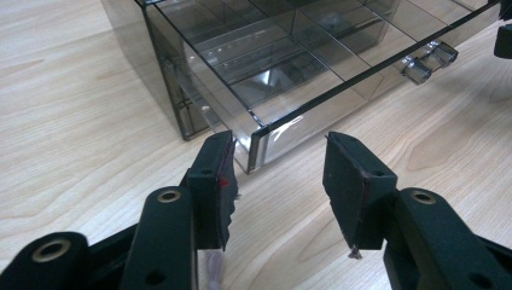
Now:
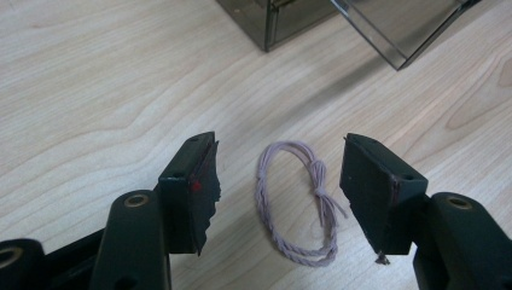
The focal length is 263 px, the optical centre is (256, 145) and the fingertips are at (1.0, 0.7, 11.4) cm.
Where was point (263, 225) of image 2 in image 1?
out of view
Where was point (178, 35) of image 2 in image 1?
[110, 125]
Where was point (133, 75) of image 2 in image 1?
[58, 162]
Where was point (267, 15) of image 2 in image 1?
[176, 111]
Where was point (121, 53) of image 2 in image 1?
[53, 142]
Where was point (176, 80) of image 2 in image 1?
[98, 167]
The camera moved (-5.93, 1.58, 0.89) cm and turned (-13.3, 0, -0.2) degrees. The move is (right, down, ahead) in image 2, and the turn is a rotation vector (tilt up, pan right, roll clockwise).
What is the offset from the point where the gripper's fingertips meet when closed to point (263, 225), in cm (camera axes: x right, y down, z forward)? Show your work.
Same point in image 1: out of view, so can't triangulate
Depth by eye ~ 14.3 cm
Right of the camera = (x - centre x) * depth / focal length = (263 - 256) * 14.3 / 263 = 0.4 cm
Down from the camera = (y - centre y) * depth / focal length = (225 - 145) * 14.3 / 263 = 4.3 cm
From the fingertips = (right, down, depth) - fingertips = (0.4, 4.3, 14.3) - (1.0, 0.7, 11.4) = (-0.6, 3.6, 2.9) cm
Between the fingers? no
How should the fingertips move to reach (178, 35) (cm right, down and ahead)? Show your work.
Same point in image 1: (110, 125)
Lens distortion: small
With the camera's turn undone = (110, 125) rotated by (13.3, 0, 0.2) degrees = (103, 61)
Disparity in x = 103 - 178 = -75 px
Pixels from centre = 103 - 256 = -153 px
Depth = (focal length * move right - pixels from centre * move ahead) / disparity = (263 * (-5.93) - (-153) * 0.89) / (-75) = (-1559.59 - (-136.17)) / (-75) = -1423.42 / (-75) = 19.0 cm
Right of the camera = (x - centre x) * depth / focal length = (178 - 256) * 19.0 / 263 = -5.6 cm
Down from the camera = (y - centre y) * depth / focal length = (35 - 145) * 19.0 / 263 = -7.9 cm
From the fingertips = (right, down, depth) - fingertips = (-5.6, -7.9, 19.0) - (1.0, 0.7, 11.4) = (-6.6, -8.6, 7.6) cm
Between the fingers? no
